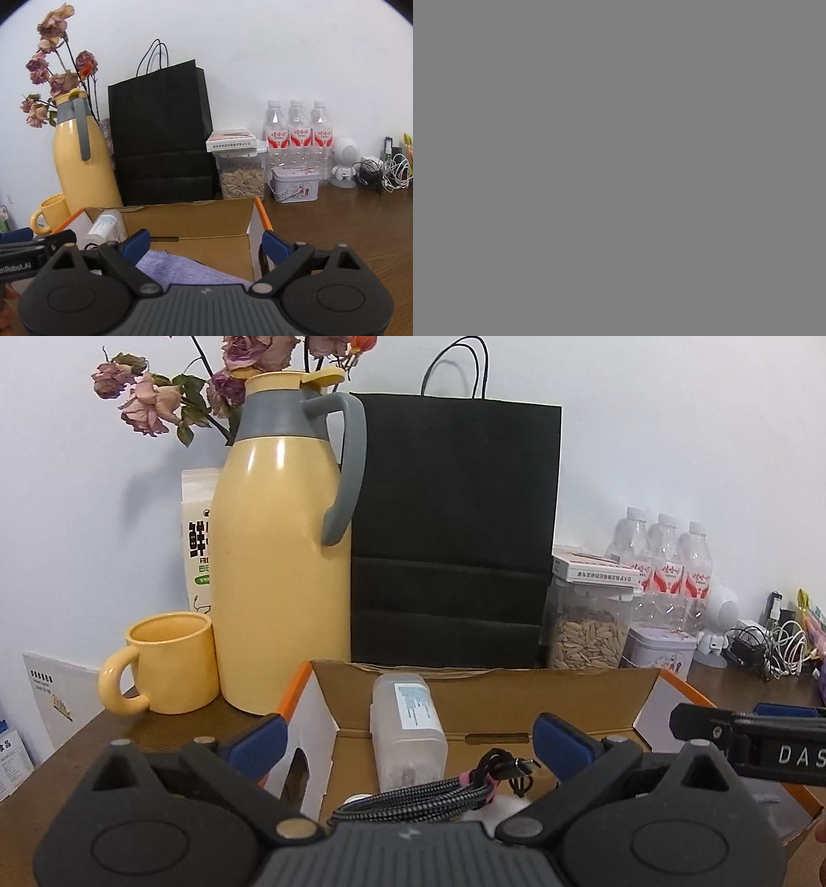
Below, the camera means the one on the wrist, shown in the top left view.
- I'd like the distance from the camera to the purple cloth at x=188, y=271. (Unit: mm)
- I'd say 181 millimetres.
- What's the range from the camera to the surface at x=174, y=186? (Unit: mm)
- It's 455 millimetres away.
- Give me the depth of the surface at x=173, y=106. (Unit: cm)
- About 39.3 centimetres from the camera.
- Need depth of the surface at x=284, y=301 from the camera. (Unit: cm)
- Looks like 4.7 centimetres.
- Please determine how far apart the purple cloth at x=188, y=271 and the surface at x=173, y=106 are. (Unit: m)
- Close to 0.341 metres.
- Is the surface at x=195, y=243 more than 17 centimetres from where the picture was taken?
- Yes.
